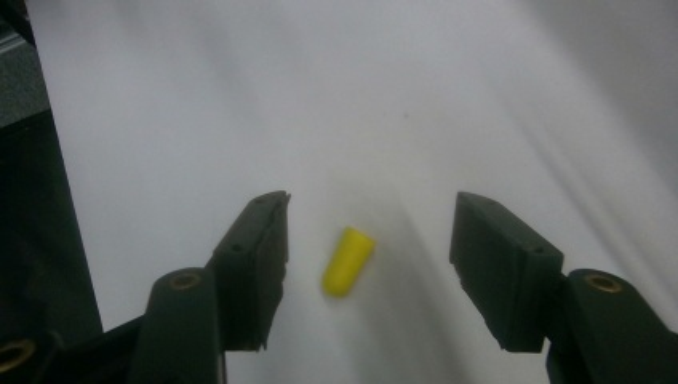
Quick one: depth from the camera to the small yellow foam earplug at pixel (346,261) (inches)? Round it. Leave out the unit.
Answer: 5
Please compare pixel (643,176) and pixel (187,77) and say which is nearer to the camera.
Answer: pixel (643,176)
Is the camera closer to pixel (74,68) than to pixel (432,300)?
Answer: no
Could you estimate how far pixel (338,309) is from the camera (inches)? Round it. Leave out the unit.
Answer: 5
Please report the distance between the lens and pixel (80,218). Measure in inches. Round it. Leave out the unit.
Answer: 6
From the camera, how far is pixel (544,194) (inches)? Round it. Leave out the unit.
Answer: 5
